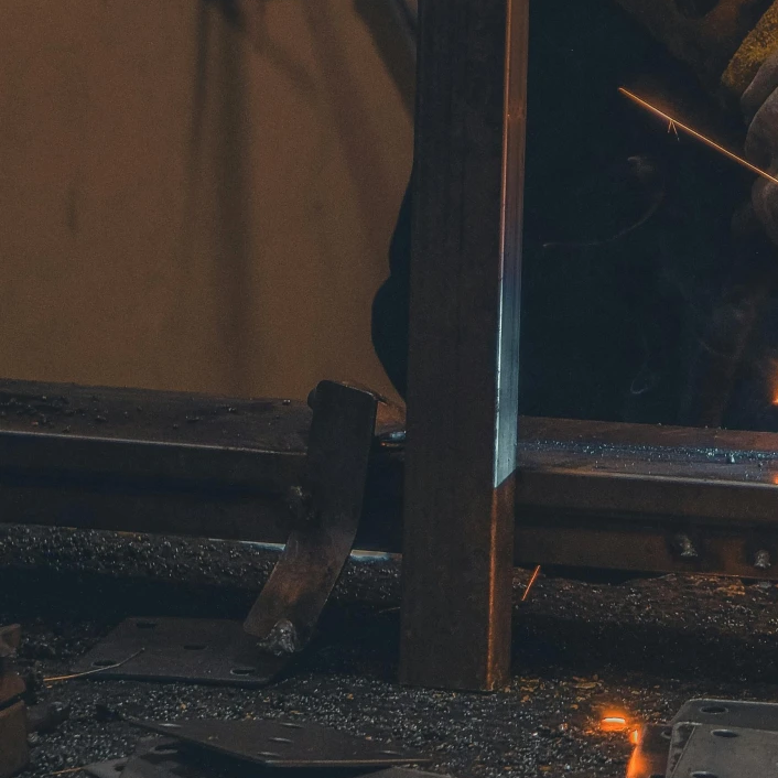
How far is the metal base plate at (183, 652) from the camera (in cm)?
277.6
